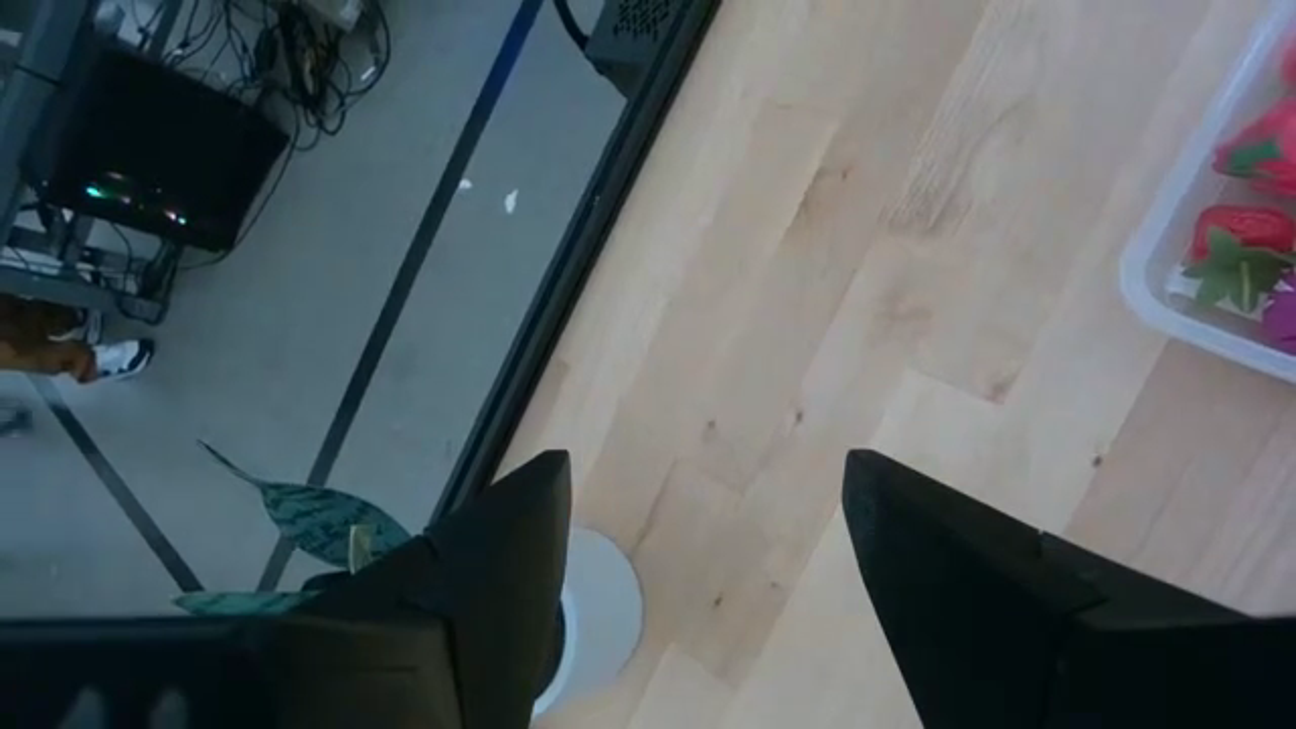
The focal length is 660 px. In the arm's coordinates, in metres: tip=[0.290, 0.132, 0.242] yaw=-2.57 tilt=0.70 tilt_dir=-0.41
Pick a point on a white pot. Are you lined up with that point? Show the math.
White pot: at (590, 606)
Going straight down, the gripper lands at: (888, 506)
Offset right in the image ≈ -0.145 m
Offset up in the image ≈ -0.050 m
Image right, in the arm's axes = (cos(yaw), sin(yaw)) = (cos(-2.57), sin(-2.57)) = (-0.841, -0.541)
Image up, in the arm's axes = (-sin(yaw), cos(yaw)) = (0.541, -0.841)
Move = offset right · image right + offset up · image up = -0.145 · (-0.841, -0.541) + (-0.050) · (0.541, -0.841) = (0.095, 0.120) m
New position = tip + move = (0.290, 0.132) + (0.095, 0.120) = (0.385, 0.252) m
Distance to move = √(0.095² + 0.120²) = 0.153 m
Lined up (within 0.02 m)? 0.153 ≥ 0.02, so no
